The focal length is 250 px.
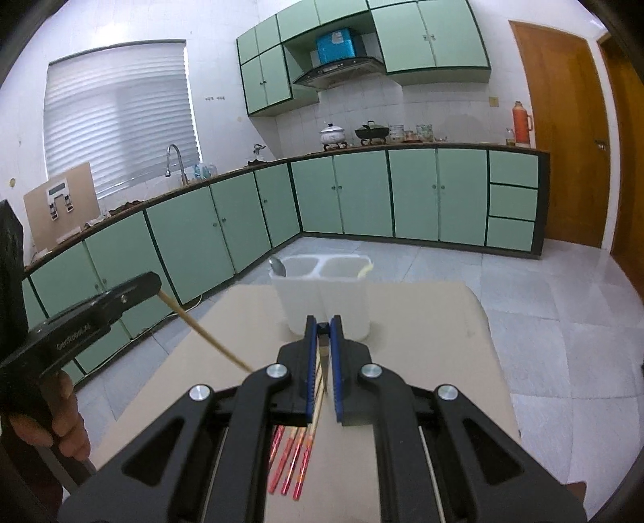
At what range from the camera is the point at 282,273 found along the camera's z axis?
0.397 m

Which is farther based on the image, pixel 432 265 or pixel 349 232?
pixel 349 232

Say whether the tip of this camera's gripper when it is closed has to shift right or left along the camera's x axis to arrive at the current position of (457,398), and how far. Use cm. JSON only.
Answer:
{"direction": "right", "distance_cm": 3.9}

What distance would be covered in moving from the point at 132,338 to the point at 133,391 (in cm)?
42.2

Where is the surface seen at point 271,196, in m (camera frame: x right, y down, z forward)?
(-0.441, -0.571, 2.013)

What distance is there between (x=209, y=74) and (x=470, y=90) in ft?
7.882

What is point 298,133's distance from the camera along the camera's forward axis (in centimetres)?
249.6

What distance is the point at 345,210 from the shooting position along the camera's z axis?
2.043 metres

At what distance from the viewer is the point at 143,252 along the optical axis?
3.914 feet

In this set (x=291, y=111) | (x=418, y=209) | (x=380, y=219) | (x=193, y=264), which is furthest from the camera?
(x=291, y=111)

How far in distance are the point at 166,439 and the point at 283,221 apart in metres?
2.200

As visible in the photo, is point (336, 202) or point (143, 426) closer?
point (143, 426)

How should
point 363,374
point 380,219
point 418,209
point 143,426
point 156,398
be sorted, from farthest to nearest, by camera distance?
point 380,219 > point 418,209 > point 156,398 > point 143,426 > point 363,374

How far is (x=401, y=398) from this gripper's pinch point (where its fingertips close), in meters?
0.072

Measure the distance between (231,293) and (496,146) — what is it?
166.9 cm

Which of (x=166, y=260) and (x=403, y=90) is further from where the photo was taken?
(x=403, y=90)

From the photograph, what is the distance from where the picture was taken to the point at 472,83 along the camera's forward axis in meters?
1.346

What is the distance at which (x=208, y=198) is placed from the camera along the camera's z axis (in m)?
1.490

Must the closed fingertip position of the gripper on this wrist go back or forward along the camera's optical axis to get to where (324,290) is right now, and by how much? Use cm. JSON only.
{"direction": "forward", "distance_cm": 22.3}

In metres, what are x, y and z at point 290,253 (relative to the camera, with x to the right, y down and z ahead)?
(-0.279, -0.083, 2.098)

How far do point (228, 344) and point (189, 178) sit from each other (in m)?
1.950

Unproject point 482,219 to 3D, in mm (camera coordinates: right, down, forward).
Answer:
(1103, -305, 1440)

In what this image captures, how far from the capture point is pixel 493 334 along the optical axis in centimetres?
88.6

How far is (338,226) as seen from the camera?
2.161m

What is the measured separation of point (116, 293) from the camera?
0.398ft

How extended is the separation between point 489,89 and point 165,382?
2517mm

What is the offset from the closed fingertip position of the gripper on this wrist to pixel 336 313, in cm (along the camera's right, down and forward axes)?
(1.8, 3.9, 24.1)
